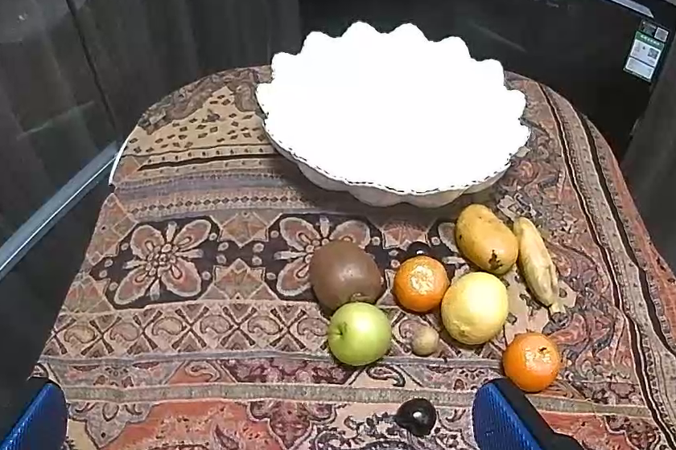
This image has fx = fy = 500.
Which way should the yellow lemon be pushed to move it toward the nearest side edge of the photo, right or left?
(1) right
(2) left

(1) right

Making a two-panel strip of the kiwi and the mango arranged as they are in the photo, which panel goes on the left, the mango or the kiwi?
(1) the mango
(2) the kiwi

(2) the kiwi

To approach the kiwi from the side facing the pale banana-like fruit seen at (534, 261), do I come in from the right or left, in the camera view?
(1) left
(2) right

(2) right

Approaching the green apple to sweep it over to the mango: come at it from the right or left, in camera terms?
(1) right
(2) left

(2) left

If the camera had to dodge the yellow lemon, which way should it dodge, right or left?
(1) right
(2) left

(2) left

